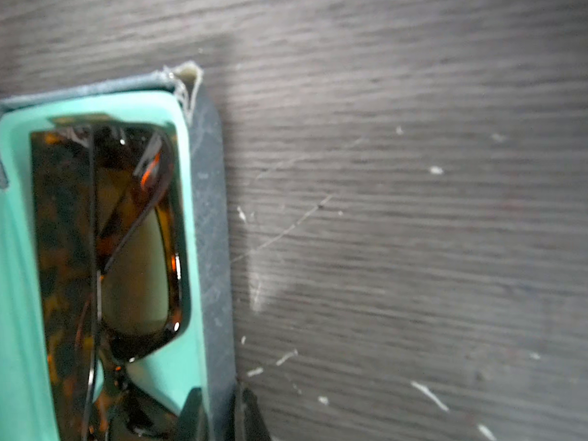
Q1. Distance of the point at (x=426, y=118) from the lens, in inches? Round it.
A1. 3 in

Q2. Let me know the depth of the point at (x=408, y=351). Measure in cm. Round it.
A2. 8 cm

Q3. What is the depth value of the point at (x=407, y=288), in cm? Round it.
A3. 8 cm

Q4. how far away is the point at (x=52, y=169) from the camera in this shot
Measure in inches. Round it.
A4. 3 in

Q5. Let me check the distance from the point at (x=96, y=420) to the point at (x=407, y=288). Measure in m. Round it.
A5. 0.10 m

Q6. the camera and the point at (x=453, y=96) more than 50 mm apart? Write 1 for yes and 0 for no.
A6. 1

